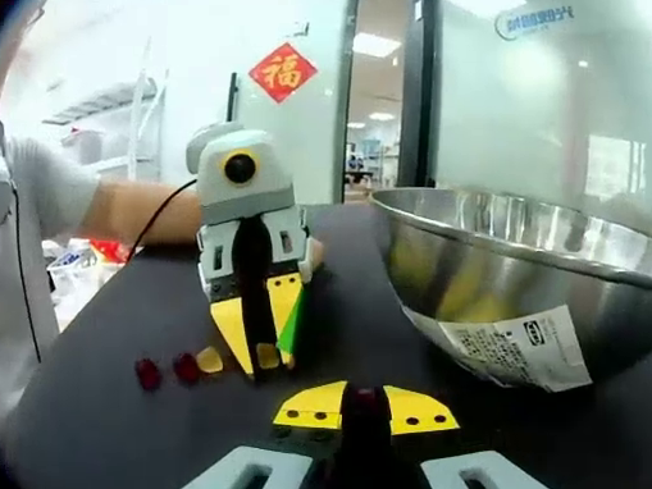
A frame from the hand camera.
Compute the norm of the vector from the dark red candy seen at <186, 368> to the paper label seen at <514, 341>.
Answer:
15.0 cm
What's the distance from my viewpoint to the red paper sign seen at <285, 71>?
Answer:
153.6 cm
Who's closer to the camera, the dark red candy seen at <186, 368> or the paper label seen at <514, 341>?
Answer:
The paper label
